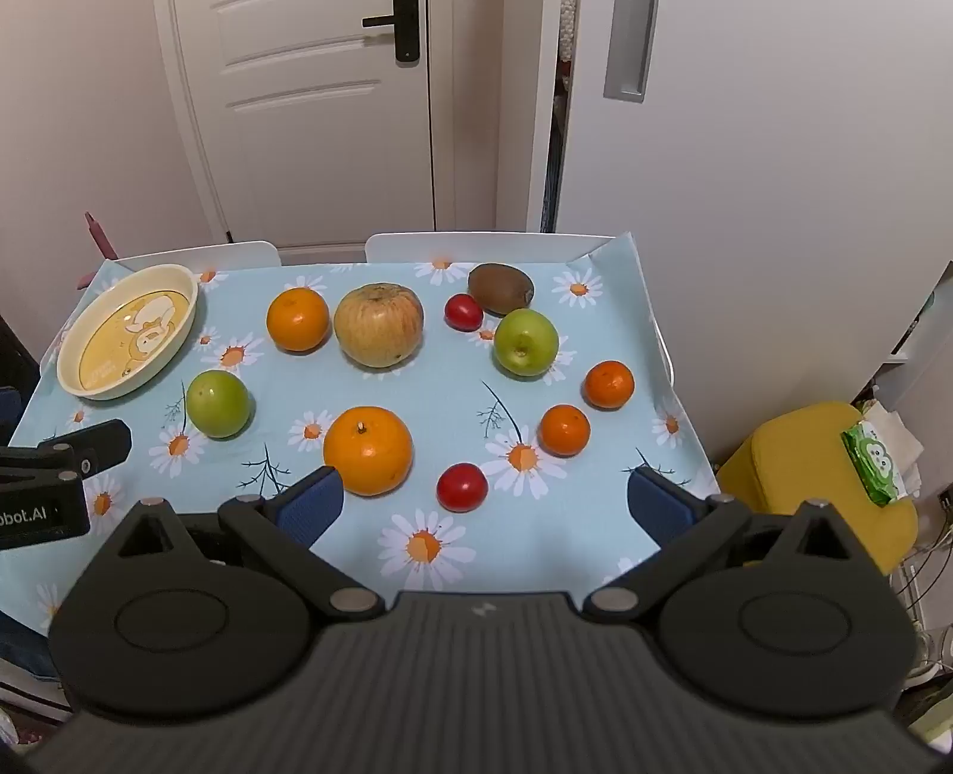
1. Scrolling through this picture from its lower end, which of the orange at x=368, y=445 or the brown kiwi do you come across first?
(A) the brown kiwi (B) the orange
B
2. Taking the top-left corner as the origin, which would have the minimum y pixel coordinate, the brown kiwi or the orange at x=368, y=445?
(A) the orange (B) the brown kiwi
B
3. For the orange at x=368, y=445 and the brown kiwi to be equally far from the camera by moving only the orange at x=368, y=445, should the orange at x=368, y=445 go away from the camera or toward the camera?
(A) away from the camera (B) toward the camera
A
